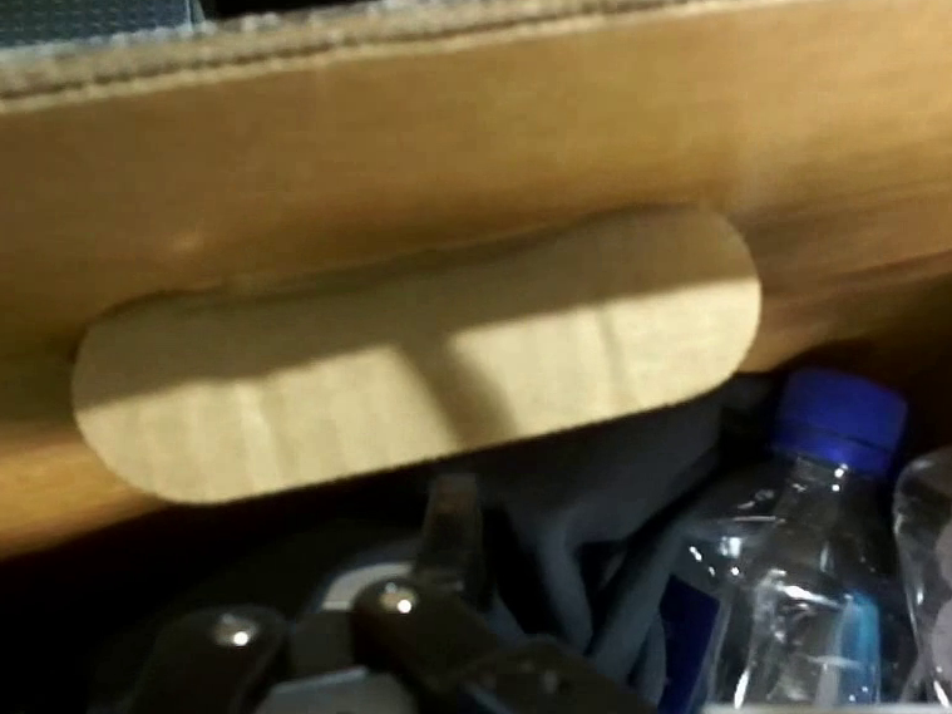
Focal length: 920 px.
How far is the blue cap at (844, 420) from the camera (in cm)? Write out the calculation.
True span ~ 2.8 cm
Edge pixels: (780, 404), (899, 435)
Span in pixels = sqrt((899 - 780)**2 + (435 - 404)**2) = 123 px
Depth = focal length * true span / span in pixels = 920 * 2.8 / 123 = 20.9 cm
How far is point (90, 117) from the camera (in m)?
0.093
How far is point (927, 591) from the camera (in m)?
0.193
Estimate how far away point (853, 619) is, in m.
0.197
